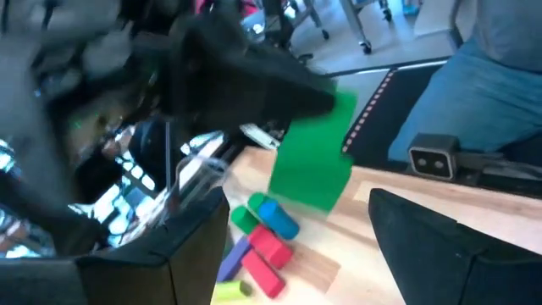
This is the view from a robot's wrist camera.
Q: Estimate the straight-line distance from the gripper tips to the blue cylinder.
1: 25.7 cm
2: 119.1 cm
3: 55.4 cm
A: 1
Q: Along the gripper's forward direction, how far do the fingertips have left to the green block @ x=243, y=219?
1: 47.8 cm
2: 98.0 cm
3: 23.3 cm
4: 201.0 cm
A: 3
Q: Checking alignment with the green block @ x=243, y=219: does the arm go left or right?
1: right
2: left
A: 2
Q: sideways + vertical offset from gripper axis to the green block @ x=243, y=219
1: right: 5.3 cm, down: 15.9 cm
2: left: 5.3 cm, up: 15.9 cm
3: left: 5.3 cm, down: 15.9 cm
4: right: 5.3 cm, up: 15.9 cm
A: 3
